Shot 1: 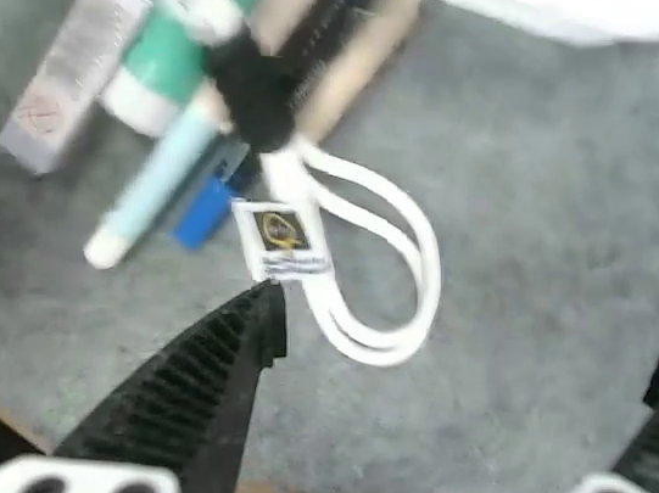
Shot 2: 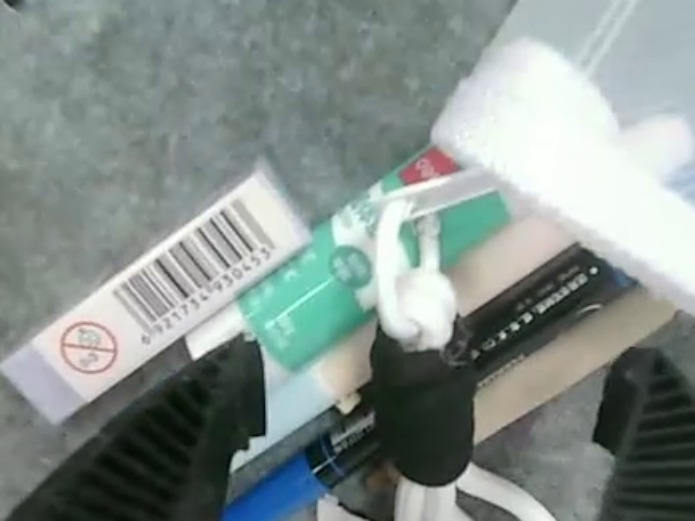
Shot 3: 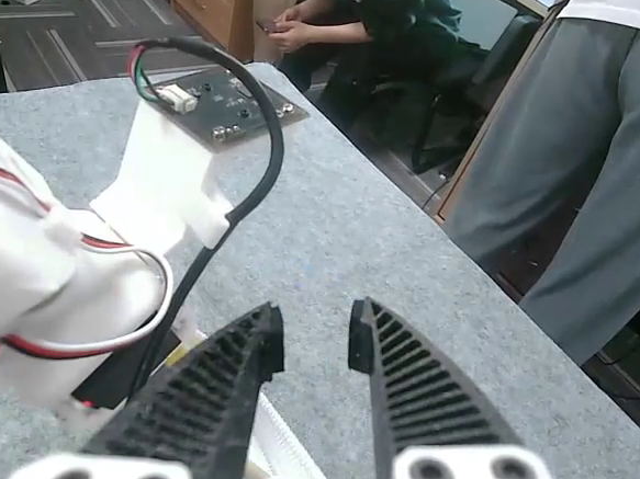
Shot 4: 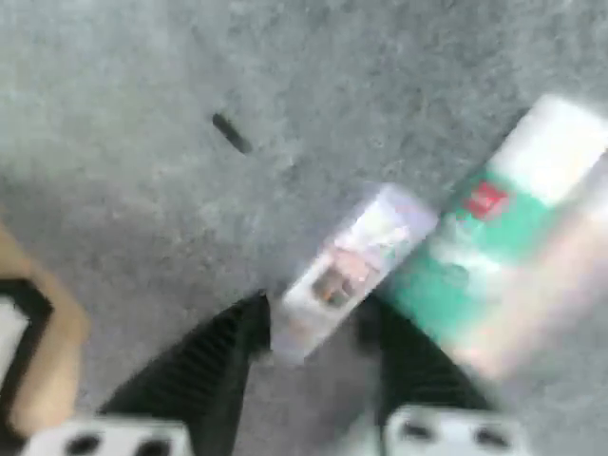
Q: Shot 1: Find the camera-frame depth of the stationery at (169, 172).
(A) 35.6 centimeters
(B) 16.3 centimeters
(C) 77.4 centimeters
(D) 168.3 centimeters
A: B
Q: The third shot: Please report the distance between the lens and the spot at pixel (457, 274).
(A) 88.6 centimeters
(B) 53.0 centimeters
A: B
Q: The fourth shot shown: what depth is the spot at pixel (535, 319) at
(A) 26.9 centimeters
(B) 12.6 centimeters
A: B
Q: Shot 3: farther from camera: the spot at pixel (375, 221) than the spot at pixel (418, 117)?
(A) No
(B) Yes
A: A
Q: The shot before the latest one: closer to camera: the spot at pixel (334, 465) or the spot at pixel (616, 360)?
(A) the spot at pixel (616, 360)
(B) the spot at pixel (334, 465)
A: B
